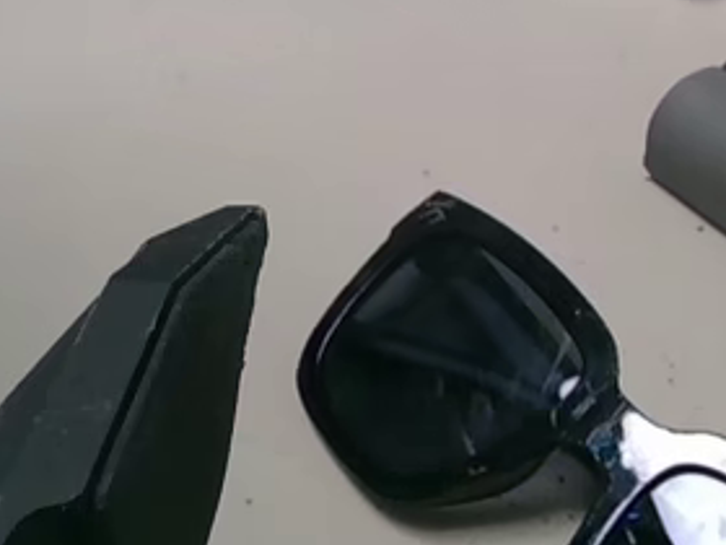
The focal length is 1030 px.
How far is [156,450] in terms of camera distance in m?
0.092

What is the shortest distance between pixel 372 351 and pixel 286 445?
0.023 metres

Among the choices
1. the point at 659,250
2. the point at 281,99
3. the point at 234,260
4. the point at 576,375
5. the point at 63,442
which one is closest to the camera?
the point at 63,442

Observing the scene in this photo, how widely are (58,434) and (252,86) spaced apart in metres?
0.205

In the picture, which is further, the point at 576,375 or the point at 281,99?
the point at 281,99

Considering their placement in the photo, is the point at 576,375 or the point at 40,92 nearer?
the point at 576,375

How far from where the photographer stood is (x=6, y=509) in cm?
7.9

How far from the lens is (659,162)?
24.3 cm

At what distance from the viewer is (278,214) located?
23.9 centimetres

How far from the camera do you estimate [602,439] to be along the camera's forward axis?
170mm

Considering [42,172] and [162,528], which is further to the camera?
[42,172]

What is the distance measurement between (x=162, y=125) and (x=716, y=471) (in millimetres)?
166

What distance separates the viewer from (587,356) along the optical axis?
0.583ft

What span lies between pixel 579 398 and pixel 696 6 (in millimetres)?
190

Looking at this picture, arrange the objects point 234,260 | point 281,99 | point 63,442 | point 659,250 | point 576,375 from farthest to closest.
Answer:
point 281,99 → point 659,250 → point 576,375 → point 234,260 → point 63,442

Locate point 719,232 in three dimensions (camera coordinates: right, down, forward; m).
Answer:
(0.084, -0.010, 0.234)

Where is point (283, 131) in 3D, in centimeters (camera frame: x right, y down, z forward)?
(-2.0, -3.7, 26.4)

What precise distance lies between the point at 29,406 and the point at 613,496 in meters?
0.101

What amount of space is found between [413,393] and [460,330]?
0.56 inches

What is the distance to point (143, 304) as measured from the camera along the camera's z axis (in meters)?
0.100

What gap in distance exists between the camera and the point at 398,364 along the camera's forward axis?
190mm

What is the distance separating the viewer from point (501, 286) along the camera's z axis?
7.59 inches

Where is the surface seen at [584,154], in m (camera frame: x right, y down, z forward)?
(0.057, -0.030, 0.256)
